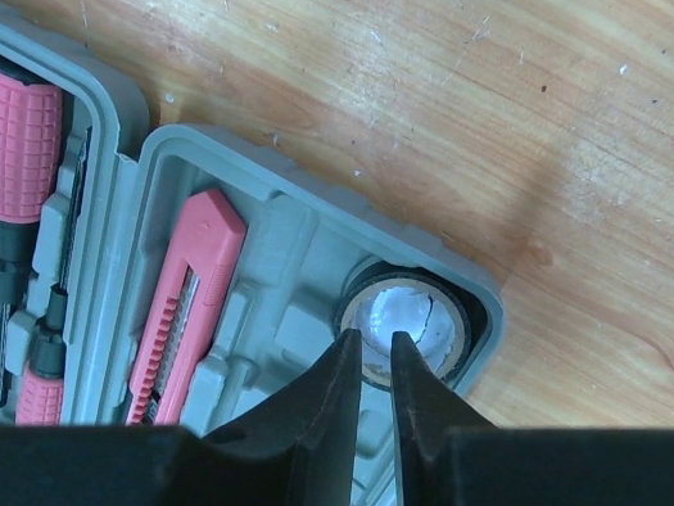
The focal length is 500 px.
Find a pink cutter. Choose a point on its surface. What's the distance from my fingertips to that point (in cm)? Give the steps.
Where the fingertips would meet: at (375, 344), depth ≈ 14.9 cm
Pink cutter: at (208, 235), depth ≈ 16.7 cm
Ahead = object depth - fingertip depth = 16.7 - 14.9 = 1.8 cm
Right of the fingertips ≈ -5.7 cm
Down from the fingertips ≈ -3.4 cm
Straight-line distance = √(ahead² + right² + down²) = √(1.8² + (-5.7)² + (-3.4)²) = 6.9 cm
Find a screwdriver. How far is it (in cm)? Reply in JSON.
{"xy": [25, 104], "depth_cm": 15.5}
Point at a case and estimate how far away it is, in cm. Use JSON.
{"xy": [313, 233], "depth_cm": 16.7}
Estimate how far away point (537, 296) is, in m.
0.16
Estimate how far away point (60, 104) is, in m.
0.17
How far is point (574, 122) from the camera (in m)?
0.14
